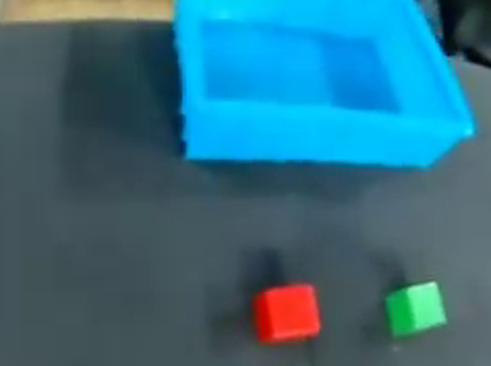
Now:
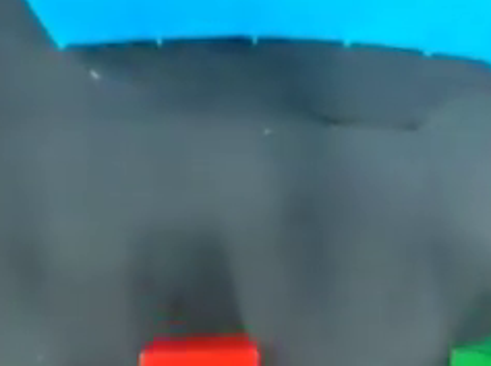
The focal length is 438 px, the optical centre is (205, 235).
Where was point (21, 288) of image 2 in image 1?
[188, 278]
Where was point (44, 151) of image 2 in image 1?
[191, 212]
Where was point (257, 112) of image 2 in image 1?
[287, 195]
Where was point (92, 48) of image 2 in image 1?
[205, 161]
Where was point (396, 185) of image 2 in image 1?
[349, 225]
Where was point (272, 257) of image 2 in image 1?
[302, 258]
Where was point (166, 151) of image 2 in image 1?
[251, 213]
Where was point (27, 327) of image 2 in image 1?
[193, 297]
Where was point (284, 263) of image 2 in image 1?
[307, 260]
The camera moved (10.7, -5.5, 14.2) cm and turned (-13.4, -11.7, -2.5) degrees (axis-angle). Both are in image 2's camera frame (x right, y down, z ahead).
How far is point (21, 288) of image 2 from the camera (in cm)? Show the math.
Match in image 1: (188, 278)
Lens distortion: too large to triangulate
Estimated depth ≈ 13.5 cm
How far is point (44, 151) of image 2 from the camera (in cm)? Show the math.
Match in image 1: (191, 212)
Lens distortion: too large to triangulate
Estimated depth ≈ 14.1 cm
